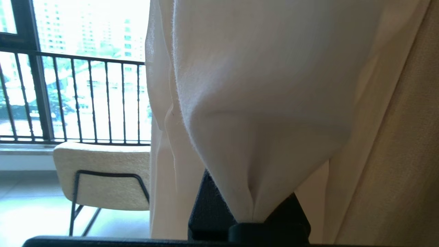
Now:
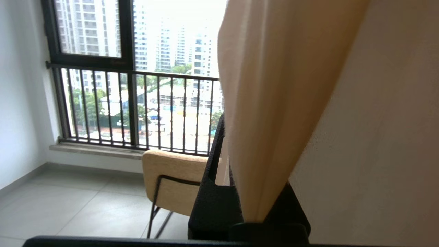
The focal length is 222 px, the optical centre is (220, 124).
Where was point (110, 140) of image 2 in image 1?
[13, 135]
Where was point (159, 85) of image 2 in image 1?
[77, 68]
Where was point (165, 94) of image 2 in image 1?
[83, 79]
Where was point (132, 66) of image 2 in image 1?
[35, 46]
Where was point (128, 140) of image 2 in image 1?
[39, 133]
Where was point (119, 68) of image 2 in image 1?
[16, 48]
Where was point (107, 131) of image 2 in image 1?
[7, 125]
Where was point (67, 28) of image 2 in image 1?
out of view
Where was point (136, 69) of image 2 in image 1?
[44, 49]
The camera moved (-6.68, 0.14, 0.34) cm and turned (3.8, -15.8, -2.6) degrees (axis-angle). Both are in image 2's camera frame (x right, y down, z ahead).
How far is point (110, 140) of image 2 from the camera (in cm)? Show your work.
In image 1: (13, 135)
Lens distortion: small
Without the rotation = (13, 135) rotated by (-3.8, 15.8, 2.6) degrees = (105, 140)
Parallax in x = 105 - 110 = -5 px, too small to triangulate
Depth ≈ 224.4 cm
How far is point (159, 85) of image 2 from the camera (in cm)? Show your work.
In image 1: (77, 68)
Lens distortion: small
Without the rotation = (77, 68) rotated by (-3.8, 15.8, 2.6) degrees = (155, 85)
Parallax in x = 155 - 159 = -4 px, too small to triangulate
Depth ≈ 201.7 cm
